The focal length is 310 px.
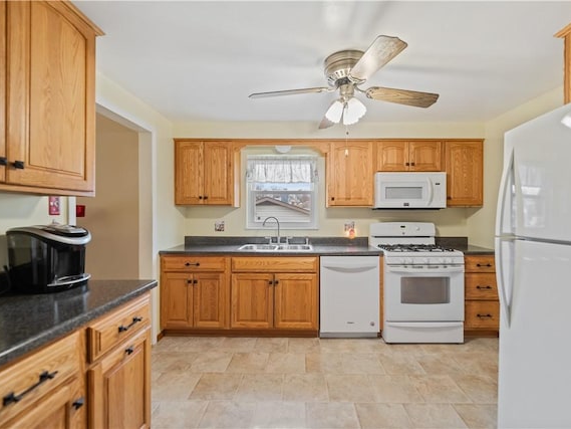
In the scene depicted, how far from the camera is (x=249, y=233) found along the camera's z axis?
12.3ft

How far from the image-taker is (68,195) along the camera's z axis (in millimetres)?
1546

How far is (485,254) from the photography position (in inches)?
119

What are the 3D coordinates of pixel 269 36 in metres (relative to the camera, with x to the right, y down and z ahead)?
(-0.09, -1.02, 1.76)

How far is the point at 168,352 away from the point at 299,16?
286 centimetres

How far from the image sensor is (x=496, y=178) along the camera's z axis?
10.4 feet

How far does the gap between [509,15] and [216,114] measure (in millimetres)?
2496

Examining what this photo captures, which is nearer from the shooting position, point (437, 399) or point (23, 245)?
point (23, 245)

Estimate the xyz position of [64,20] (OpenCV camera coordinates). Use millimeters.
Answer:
(-1046, -920, 1494)

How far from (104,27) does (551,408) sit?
2707 mm

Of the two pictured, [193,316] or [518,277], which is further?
[193,316]

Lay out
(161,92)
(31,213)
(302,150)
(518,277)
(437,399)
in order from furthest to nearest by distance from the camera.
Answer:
(302,150)
(161,92)
(437,399)
(31,213)
(518,277)

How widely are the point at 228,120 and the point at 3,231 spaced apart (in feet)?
7.58

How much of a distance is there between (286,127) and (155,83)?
148cm

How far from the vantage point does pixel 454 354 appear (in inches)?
108

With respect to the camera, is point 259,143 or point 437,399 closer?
point 437,399

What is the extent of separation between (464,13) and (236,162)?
8.34ft

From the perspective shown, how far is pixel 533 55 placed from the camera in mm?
1922

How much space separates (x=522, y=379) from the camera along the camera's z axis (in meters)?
1.26

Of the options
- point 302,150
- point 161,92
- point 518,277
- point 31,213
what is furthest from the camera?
point 302,150

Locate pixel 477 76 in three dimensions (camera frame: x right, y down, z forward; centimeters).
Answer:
(144, -103, 225)

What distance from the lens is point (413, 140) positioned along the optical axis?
3.41m

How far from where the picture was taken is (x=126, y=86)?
2529mm
